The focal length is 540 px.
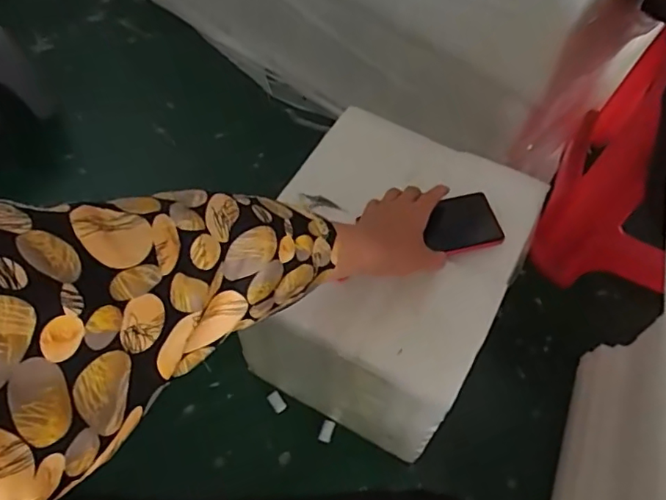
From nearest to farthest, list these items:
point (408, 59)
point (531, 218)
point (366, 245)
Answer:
point (366, 245) → point (531, 218) → point (408, 59)

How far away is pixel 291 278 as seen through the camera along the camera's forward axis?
1.411 feet

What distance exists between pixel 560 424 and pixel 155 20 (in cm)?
134.6

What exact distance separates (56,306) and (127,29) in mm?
1414

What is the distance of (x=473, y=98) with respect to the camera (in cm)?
115.0

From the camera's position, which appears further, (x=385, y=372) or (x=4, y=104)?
(x=4, y=104)

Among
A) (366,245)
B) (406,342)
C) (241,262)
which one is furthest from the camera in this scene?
(406,342)

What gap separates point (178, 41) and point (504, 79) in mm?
814

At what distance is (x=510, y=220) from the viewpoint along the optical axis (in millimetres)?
675

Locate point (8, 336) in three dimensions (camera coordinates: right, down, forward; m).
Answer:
(-0.122, 0.033, 0.202)

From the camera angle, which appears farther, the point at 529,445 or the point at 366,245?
the point at 529,445

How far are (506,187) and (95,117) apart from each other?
37.30 inches

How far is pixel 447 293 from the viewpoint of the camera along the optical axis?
0.620m

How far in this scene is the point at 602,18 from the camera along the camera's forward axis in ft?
2.459

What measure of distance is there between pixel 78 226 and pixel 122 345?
6.2 centimetres

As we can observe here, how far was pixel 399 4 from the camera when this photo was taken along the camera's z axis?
105.1 centimetres

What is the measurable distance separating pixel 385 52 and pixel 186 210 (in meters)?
0.918

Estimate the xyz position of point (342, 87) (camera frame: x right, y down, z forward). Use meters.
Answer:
(0.022, -0.376, 1.248)

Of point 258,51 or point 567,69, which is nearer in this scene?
point 567,69

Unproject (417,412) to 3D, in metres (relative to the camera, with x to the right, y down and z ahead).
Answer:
(0.096, 0.183, 0.608)

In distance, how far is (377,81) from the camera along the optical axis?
1190 mm

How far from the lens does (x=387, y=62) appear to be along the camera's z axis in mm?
1152

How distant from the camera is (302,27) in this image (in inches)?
48.10
